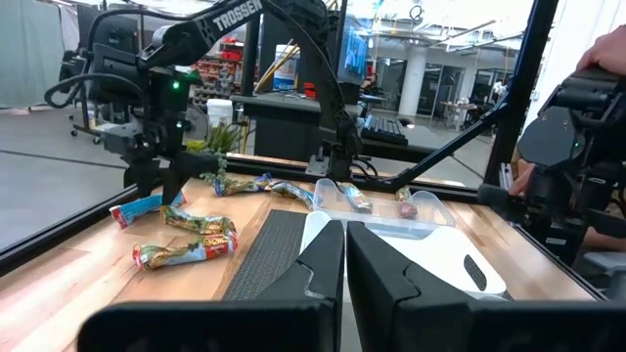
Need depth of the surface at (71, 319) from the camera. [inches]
I'd estimate 12.1 in.
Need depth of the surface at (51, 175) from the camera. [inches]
I'd estimate 102.4 in.
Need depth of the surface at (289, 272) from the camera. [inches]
I'd estimate 2.7 in.
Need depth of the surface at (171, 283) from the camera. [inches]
I'd estimate 14.6 in.
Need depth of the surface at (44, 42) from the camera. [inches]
I'd estimate 142.2 in.
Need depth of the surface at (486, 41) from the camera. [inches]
I'd estimate 156.5 in.
